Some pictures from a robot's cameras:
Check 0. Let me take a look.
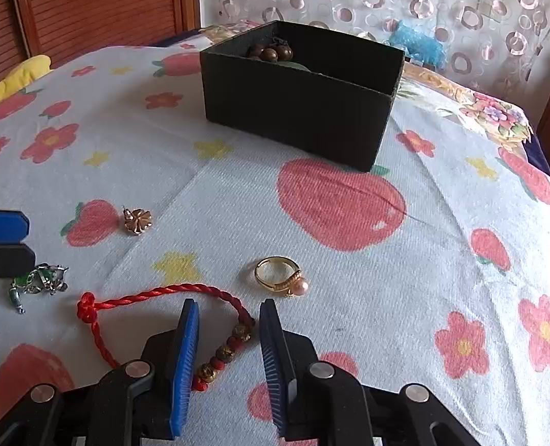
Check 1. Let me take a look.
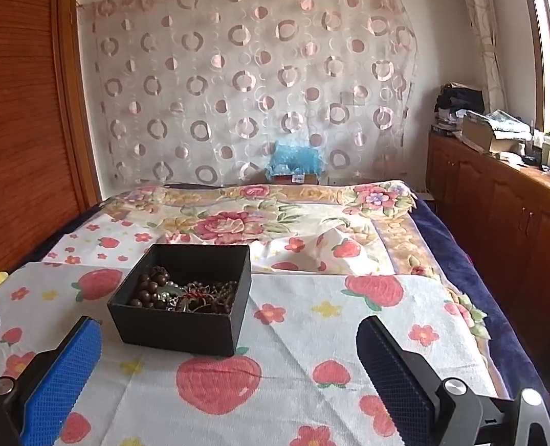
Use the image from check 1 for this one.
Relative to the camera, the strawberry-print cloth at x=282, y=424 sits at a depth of 0.219 m.
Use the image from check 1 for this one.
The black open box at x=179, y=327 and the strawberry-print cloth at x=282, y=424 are 0.130 m apart.
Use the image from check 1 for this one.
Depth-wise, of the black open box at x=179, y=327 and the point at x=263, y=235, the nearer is the black open box at x=179, y=327.
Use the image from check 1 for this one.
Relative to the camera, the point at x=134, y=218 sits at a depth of 1.205 m.
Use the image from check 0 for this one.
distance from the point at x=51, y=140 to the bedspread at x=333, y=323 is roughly 0.248 m
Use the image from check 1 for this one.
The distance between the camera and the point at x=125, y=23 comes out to 1.729 m.
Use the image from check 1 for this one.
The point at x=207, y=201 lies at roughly 1.423 m from the camera.
